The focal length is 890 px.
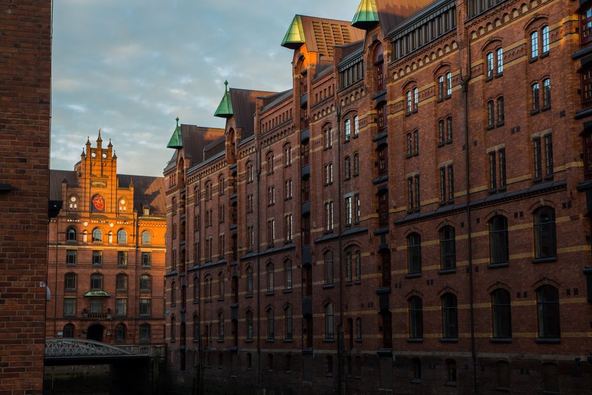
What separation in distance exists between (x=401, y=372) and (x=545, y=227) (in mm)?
12392

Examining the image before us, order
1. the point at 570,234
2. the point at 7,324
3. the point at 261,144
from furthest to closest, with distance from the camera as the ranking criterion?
the point at 261,144
the point at 570,234
the point at 7,324

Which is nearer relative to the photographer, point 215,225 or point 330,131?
point 330,131

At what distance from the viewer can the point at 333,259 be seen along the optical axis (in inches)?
1984

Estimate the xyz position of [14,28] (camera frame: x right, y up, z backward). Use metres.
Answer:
(-5.02, 3.01, -15.79)

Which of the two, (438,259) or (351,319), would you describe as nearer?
(438,259)

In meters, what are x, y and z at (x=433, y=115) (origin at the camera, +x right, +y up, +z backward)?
(6.27, 3.74, -40.56)

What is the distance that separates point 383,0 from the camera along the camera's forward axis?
152ft

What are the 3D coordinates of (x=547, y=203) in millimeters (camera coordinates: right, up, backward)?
(9309, -219, -32750)

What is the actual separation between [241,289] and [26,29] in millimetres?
49740

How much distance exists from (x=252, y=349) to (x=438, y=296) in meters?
24.6

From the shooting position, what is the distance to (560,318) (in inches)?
1244

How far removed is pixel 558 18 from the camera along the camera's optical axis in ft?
107

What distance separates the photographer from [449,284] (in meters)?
38.7

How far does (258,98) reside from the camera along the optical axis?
210ft

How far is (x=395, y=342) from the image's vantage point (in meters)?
43.0

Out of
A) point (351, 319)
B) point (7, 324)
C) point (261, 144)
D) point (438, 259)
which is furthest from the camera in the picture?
point (261, 144)

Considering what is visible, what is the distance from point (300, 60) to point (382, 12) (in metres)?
11.7

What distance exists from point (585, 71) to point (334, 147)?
2086 centimetres

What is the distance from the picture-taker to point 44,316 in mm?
15312

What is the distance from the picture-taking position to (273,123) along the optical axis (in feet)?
199

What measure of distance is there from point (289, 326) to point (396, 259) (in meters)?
14.9

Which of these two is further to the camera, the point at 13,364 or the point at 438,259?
the point at 438,259
